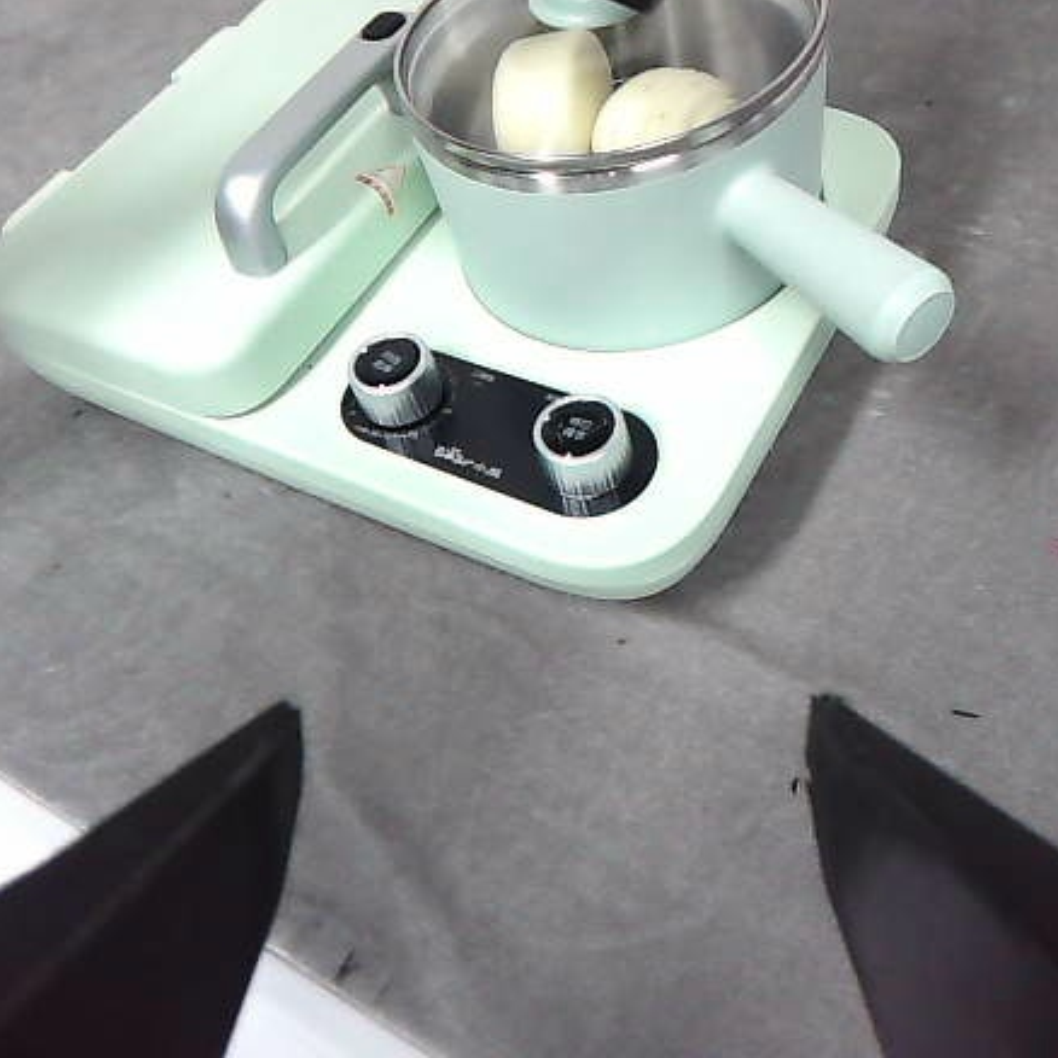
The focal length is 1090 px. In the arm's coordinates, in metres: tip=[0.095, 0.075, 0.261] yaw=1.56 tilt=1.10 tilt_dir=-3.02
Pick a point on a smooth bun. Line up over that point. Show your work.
Smooth bun: at (549, 92)
Where the gripper would land: below the picture
Error right in the picture ≈ -0.030 m
Error up in the picture ≈ 0.330 m
Picture right, in the arm's axes = (cos(yaw), sin(yaw)) = (cos(1.56), sin(1.56)) = (0.011, 1.000)
Picture up, in the arm's axes = (-sin(yaw), cos(yaw)) = (-1.000, 0.011)
Move = error right × picture right + error up × picture up = -0.030 × (0.011, 1.000) + 0.330 × (-1.000, 0.011) = (-0.330, -0.026) m
New position = tip + move = (0.095, 0.075) + (-0.330, -0.026) = (-0.235, 0.049) m
Distance to move = √((-0.330)² + (-0.026)²) = 0.331 m
Lined up to begin with (within 0.02 m)? 0.331 ≥ 0.02, so no
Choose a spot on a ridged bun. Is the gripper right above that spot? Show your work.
Ridged bun: at (665, 107)
Where the gripper would land: below the picture
Error right in the picture ≈ 0.014 m
Error up in the picture ≈ 0.307 m
Picture right, in the arm's axes = (cos(yaw), sin(yaw)) = (cos(1.56), sin(1.56)) = (0.011, 1.000)
Picture up, in the arm's axes = (-sin(yaw), cos(yaw)) = (-1.000, 0.011)
Move = error right × picture right + error up × picture up = 0.014 × (0.011, 1.000) + 0.307 × (-1.000, 0.011) = (-0.307, 0.017) m
New position = tip + move = (0.095, 0.075) + (-0.307, 0.017) = (-0.212, 0.092) m
Distance to move = √((-0.307)² + 0.017²) = 0.307 m
Lined up (within 0.02 m)? 0.307 ≥ 0.02, so no
